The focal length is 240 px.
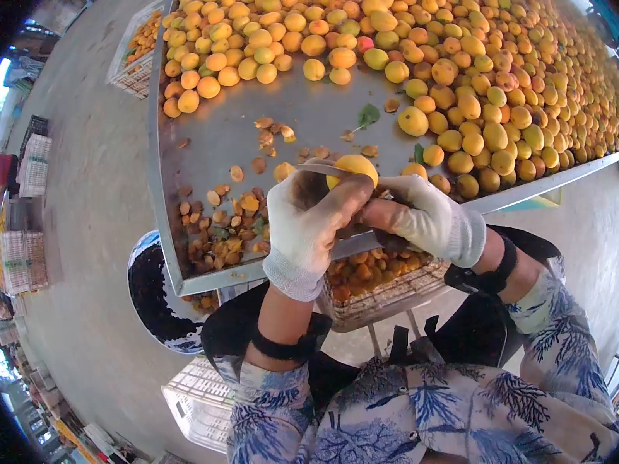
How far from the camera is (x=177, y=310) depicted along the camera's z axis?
2.052ft

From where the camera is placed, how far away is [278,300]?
0.782 ft

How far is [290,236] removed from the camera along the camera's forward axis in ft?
0.636

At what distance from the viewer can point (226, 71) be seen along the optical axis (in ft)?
1.143

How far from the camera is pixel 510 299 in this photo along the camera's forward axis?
0.646 feet

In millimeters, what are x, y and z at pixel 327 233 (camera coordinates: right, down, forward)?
(13, 1, 180)

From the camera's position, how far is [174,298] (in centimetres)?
64.2

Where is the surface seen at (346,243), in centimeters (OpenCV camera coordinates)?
(5.2, 1.6, 33.0)

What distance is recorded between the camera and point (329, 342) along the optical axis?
84.1cm

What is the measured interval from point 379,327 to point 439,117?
2.147 ft

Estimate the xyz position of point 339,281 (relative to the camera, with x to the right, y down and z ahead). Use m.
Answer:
(0.088, 0.146, 0.690)

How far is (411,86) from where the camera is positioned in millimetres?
316

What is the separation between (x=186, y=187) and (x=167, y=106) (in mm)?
186

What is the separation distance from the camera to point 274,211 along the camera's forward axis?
0.208m

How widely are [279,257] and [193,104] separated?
0.367 meters

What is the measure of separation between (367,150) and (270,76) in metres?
0.217
